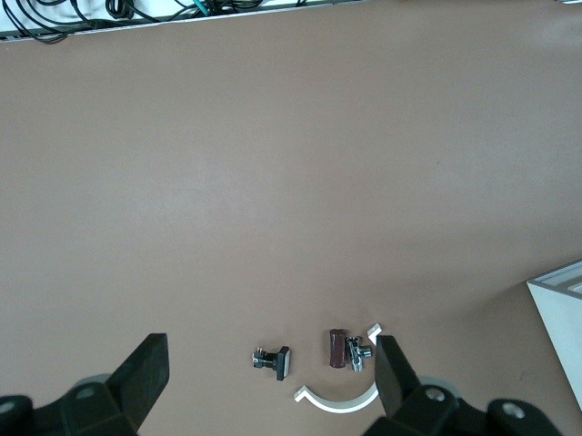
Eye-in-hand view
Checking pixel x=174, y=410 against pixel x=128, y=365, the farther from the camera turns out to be pixel x=174, y=410.
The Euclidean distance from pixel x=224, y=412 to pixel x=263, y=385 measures 9 cm.
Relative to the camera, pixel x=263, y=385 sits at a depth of 64 cm.
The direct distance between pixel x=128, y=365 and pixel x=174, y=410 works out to 64 cm.
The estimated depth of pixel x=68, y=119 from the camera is 65 cm.
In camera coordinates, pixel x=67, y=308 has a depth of 66 cm.
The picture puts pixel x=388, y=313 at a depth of 63 cm.
